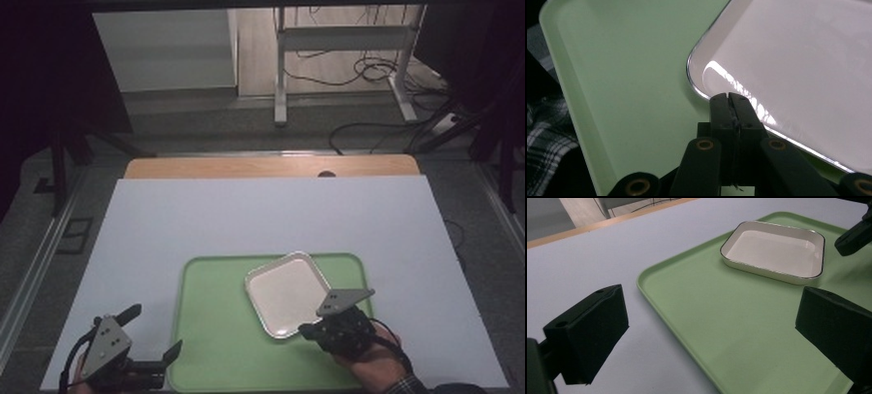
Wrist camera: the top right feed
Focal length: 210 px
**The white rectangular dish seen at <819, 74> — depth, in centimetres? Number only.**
15.0

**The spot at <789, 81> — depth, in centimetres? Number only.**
15.3

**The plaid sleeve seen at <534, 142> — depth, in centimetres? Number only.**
19.9

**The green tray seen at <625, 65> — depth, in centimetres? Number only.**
19.2

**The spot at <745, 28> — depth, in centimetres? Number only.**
18.2

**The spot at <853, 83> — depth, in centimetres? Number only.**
14.2

